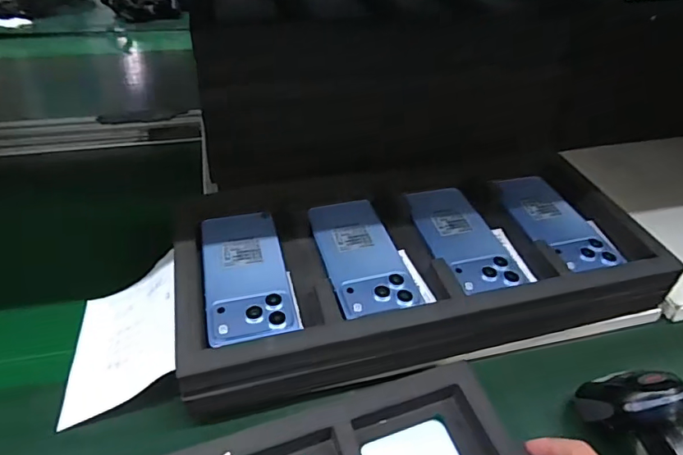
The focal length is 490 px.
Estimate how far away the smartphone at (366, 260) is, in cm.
48.5
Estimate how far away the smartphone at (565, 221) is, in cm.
53.5
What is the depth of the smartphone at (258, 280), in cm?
46.8
